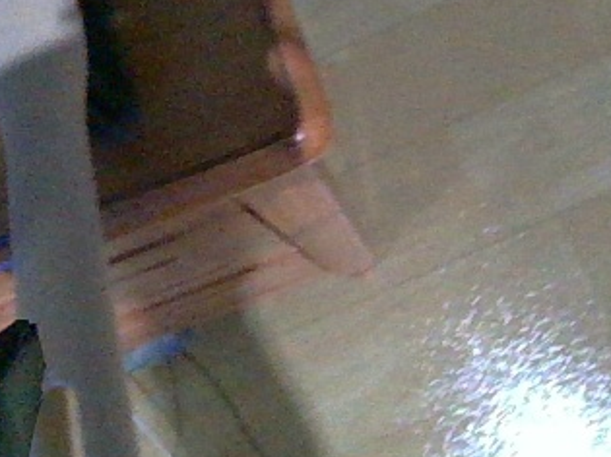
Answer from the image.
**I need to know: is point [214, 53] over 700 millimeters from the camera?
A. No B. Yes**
A.

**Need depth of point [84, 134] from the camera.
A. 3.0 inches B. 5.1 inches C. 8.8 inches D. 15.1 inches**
C.

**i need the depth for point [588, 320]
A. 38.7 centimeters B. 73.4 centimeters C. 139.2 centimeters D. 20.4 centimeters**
B.

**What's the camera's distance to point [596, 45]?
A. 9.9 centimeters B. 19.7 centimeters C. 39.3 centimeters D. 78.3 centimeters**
D.

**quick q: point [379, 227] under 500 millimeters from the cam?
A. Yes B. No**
B.

